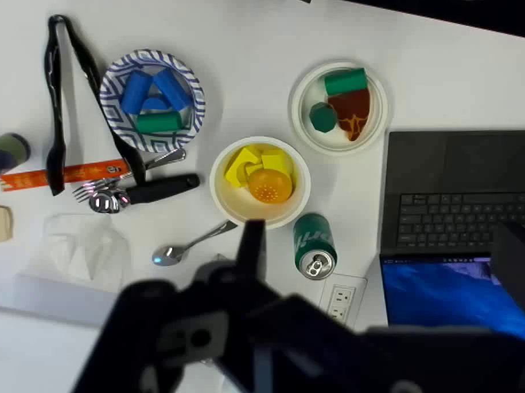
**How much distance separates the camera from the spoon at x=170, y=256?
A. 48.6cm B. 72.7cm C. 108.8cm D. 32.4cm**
B.

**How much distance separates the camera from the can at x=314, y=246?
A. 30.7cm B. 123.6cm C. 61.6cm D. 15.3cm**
C.

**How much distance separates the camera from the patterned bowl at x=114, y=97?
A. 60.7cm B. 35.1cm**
A.

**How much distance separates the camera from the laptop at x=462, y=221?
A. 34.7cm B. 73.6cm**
B.

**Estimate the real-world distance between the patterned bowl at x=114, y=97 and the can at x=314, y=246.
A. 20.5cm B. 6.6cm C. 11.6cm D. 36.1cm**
D.

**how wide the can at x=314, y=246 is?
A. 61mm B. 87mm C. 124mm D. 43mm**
A.

